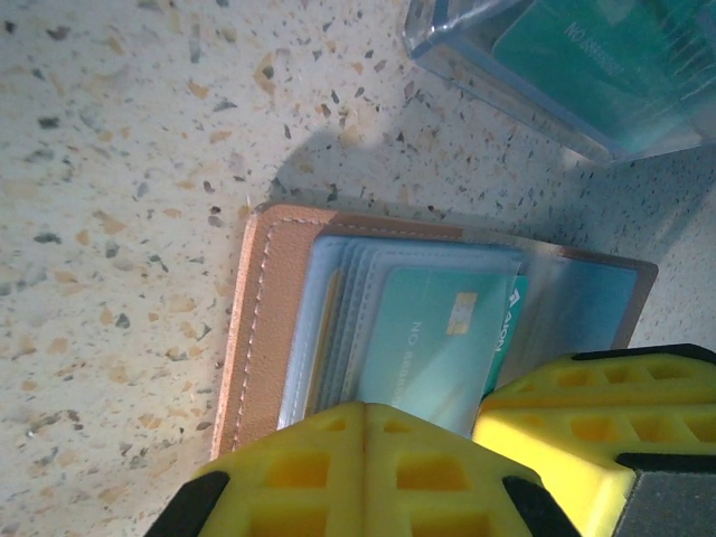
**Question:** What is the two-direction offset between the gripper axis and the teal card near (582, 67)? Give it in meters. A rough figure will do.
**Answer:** right: 0.05; up: 0.07

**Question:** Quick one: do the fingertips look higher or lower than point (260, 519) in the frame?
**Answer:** higher

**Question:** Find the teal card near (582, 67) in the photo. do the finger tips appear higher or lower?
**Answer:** lower

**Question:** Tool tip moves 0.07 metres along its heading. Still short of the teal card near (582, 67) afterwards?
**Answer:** no

